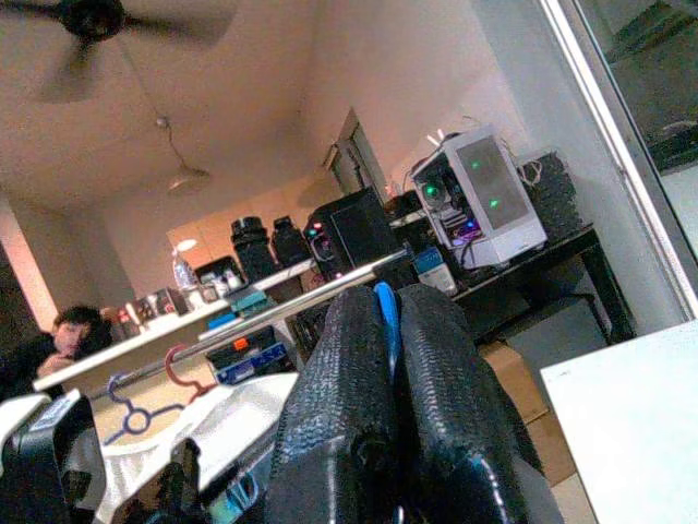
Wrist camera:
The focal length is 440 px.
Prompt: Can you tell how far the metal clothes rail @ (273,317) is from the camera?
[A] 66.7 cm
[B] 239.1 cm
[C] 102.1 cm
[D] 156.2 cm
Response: [A]

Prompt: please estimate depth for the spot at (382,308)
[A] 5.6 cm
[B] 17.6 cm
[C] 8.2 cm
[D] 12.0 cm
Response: [C]

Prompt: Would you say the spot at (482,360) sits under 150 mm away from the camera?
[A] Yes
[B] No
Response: [A]

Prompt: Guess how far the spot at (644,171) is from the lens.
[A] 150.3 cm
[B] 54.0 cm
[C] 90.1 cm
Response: [A]

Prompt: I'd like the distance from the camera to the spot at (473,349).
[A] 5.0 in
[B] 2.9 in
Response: [B]

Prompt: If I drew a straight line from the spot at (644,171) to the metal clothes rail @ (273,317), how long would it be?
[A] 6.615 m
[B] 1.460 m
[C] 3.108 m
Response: [B]

